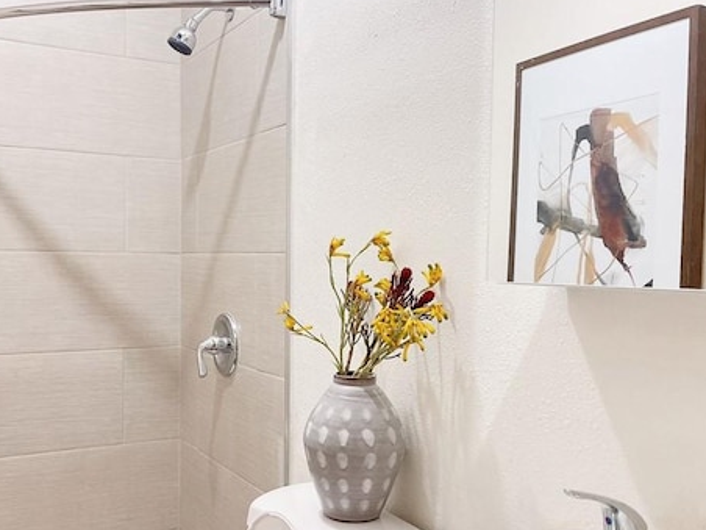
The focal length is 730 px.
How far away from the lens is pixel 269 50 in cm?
161

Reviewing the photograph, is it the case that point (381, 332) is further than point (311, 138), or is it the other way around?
point (311, 138)

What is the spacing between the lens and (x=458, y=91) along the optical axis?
108cm

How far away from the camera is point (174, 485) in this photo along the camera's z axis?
205 centimetres

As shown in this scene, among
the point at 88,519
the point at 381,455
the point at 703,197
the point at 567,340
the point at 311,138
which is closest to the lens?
the point at 703,197

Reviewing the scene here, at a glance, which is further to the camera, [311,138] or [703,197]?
[311,138]

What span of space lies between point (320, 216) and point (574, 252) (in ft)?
2.18

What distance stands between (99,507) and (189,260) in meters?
0.72

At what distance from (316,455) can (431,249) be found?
358 mm

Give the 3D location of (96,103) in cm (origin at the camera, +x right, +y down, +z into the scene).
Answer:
(-69, -43, 194)

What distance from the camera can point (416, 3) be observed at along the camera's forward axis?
1174 mm

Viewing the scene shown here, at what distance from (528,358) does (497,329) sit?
0.22 ft

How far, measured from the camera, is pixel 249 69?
66.7 inches

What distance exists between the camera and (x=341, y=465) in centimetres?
108

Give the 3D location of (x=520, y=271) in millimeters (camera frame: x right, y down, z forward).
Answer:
(208, 8, 930)

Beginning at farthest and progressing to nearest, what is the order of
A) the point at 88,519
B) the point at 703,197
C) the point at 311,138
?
the point at 88,519 > the point at 311,138 > the point at 703,197

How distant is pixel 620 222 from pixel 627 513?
11.7 inches

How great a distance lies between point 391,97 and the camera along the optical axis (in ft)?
4.03

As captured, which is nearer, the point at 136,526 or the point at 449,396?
the point at 449,396

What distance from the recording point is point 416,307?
3.58 feet

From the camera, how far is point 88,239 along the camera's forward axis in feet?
6.33

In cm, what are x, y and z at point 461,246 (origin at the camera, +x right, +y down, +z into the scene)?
(16, -3, 107)

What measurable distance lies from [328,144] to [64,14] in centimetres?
96
